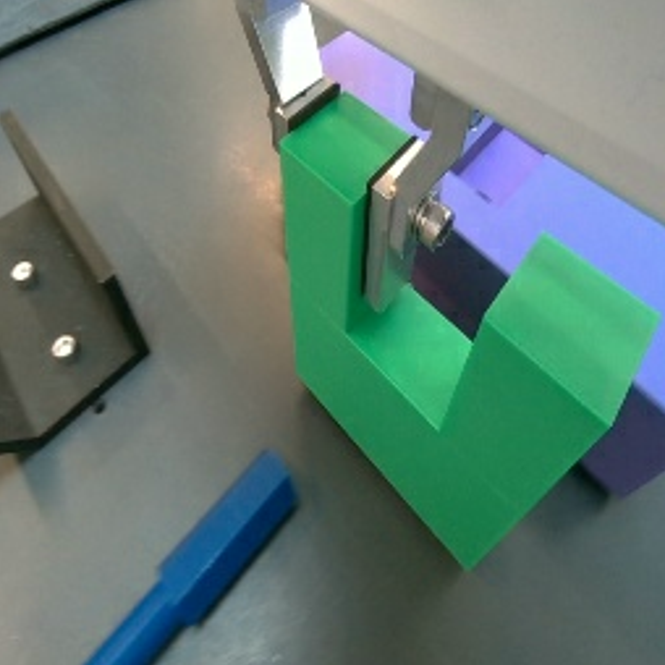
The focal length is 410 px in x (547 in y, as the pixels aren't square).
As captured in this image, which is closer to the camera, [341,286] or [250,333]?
[341,286]

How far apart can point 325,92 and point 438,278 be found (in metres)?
0.10

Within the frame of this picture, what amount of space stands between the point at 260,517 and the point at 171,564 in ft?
0.11

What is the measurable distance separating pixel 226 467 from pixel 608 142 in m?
0.17

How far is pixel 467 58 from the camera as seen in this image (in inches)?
2.74

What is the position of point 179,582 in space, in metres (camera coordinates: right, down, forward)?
(-0.056, 0.069, 0.148)

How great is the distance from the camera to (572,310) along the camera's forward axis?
0.10 m

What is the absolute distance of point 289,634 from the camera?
160 mm

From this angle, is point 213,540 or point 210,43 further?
point 210,43

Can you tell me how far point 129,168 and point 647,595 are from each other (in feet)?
1.08

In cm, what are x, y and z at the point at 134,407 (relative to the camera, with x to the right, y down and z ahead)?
(-9.7, 2.8, 19.8)

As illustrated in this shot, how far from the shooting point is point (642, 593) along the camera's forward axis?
172 millimetres

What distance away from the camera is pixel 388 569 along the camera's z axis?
17.2 centimetres

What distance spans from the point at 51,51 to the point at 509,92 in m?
0.39

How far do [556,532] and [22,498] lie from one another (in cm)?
23.7

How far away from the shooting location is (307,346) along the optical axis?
0.590 ft

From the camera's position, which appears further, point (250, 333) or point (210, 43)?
point (210, 43)

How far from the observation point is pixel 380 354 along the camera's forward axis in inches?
5.83

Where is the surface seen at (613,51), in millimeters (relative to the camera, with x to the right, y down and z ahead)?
(38, -28, 55)

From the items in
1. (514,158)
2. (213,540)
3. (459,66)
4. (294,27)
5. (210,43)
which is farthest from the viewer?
(210,43)

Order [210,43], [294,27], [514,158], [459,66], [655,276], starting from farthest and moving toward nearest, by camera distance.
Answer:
1. [210,43]
2. [514,158]
3. [655,276]
4. [294,27]
5. [459,66]

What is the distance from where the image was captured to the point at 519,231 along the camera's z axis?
18.4 centimetres

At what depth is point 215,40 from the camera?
34.1 cm
